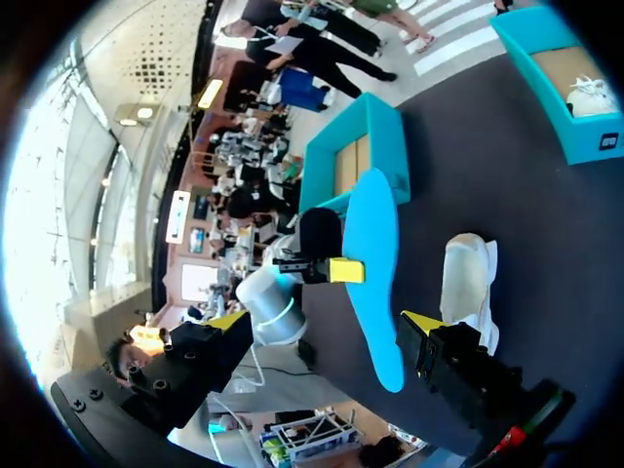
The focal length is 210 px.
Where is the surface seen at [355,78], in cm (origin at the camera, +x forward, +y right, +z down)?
(209.1, 39.4, -214.5)

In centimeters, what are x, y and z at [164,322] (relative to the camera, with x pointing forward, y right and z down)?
(452.2, -500.7, 255.5)

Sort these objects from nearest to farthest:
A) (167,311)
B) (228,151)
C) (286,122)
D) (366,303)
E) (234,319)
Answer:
(234,319) < (366,303) < (228,151) < (286,122) < (167,311)

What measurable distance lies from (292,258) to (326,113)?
3.12m

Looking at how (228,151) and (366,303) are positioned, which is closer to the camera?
(366,303)

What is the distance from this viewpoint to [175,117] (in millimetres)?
4428

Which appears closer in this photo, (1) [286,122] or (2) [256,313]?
(2) [256,313]

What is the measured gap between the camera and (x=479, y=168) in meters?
0.32

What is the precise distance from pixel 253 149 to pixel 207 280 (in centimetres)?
441.5

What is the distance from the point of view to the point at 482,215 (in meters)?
0.32

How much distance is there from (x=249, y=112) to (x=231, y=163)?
1.53m

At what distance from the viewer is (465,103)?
328 mm

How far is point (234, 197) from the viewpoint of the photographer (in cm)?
191.2

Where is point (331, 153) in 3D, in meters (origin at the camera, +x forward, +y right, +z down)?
(0.802, 0.026, -0.359)

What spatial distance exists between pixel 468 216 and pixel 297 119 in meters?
4.36

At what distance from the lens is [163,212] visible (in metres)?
5.23

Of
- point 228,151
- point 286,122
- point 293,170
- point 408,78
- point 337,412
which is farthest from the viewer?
point 286,122

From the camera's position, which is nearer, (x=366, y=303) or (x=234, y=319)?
(x=234, y=319)

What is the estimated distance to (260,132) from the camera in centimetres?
415.3

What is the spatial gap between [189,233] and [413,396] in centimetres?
712.8

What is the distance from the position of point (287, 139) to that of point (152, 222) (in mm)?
5245

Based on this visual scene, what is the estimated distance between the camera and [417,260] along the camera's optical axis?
451 millimetres

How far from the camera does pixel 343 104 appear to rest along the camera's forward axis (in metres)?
2.32
